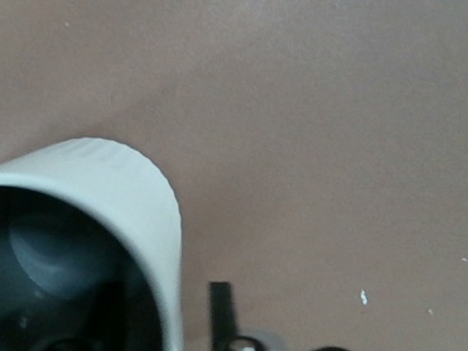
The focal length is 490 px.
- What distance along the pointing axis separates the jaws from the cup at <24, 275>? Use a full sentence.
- Only counting the approach direction, the cup at <24, 275> is forward of the fingertip plane by 1.6 in.
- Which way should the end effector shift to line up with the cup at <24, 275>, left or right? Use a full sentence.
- In this image, the cup at <24, 275> sits on the gripper's left.
